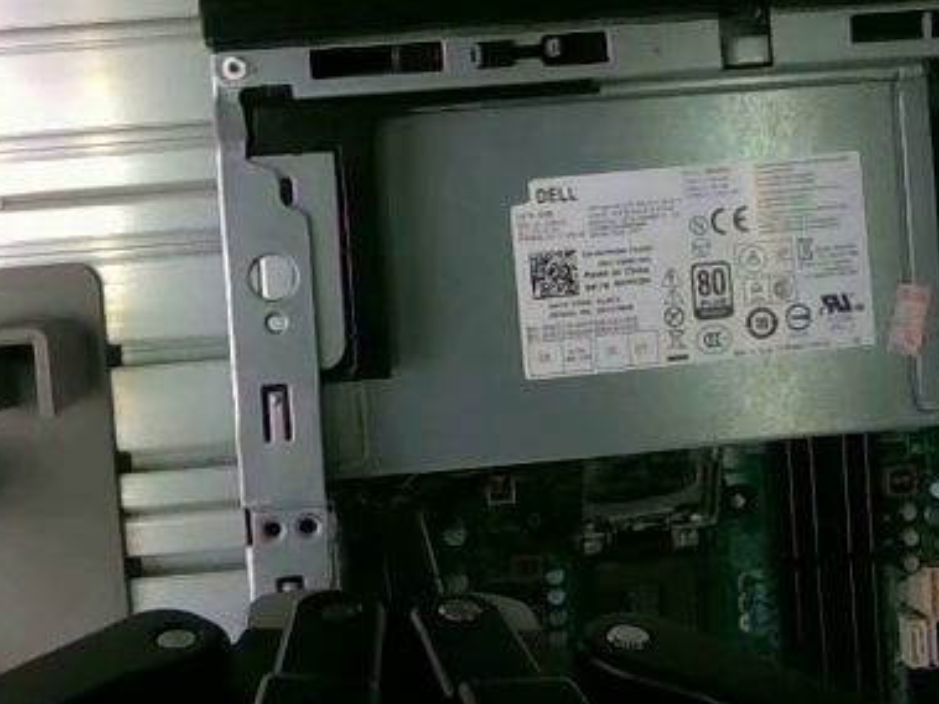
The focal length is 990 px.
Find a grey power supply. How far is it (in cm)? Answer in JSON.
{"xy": [442, 340], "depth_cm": 20.9}
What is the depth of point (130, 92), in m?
0.364
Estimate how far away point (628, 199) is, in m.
0.210
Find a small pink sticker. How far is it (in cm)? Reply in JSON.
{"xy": [910, 328], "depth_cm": 21.3}
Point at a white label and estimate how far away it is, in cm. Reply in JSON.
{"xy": [694, 261], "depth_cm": 21.1}
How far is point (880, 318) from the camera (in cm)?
21.3
